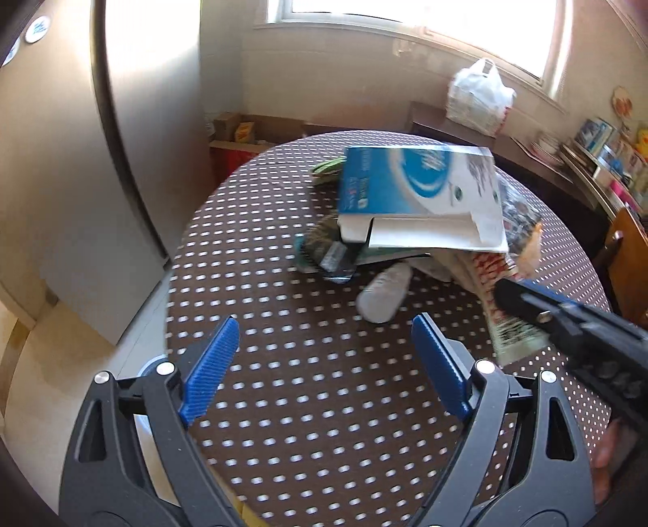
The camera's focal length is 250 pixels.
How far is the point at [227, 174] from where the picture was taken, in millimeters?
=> It's about 1263 millimeters away.
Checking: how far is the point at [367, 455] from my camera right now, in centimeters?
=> Looks like 10.5 centimeters.
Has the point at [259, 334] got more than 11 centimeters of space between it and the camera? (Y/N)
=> Y.
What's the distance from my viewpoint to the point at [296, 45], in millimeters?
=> About 899 millimeters from the camera.
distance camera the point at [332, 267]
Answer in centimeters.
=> About 17.8 centimeters.
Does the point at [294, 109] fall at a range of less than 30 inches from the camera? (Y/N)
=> N.
